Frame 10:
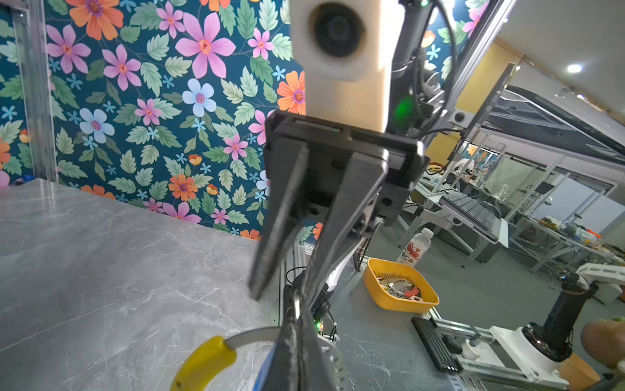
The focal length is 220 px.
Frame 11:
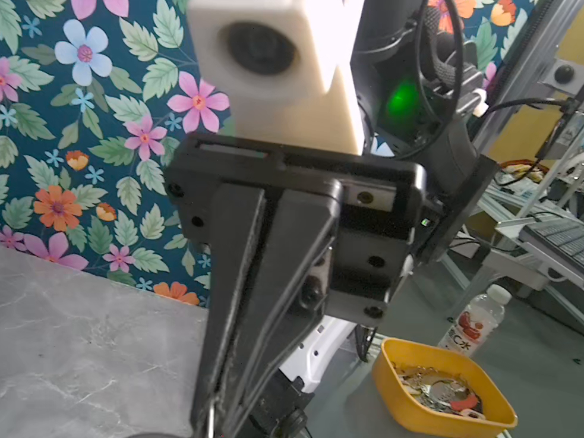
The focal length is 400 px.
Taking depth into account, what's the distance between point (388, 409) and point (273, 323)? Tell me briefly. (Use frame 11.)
Roughly 26.7 inches.
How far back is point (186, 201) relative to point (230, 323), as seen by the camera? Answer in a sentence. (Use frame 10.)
Point (186, 201) sits 10.0 inches further back.
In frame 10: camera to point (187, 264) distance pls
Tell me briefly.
Somewhere near 21.9 inches.
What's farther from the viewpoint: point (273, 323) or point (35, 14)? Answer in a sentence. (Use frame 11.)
Point (35, 14) is farther.
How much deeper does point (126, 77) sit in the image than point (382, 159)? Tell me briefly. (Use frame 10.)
17.5 inches behind.
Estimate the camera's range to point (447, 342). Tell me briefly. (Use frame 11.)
About 36.7 inches from the camera.
